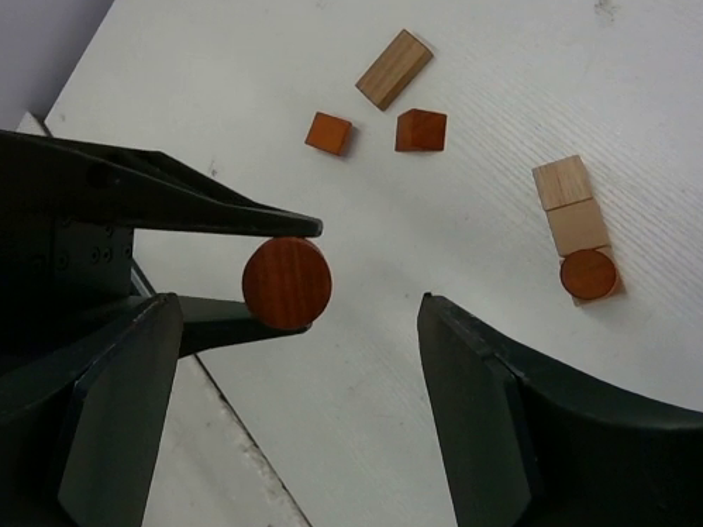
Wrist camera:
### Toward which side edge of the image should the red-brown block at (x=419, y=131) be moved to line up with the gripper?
Left.

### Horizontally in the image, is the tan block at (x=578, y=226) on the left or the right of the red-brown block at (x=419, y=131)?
Right.

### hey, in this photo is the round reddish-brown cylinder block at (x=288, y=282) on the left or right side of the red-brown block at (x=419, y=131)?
Left.

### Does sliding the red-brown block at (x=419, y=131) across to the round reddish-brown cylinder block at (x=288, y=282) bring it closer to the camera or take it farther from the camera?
Closer.

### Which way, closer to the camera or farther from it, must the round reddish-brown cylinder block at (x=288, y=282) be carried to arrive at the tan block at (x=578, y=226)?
Farther.

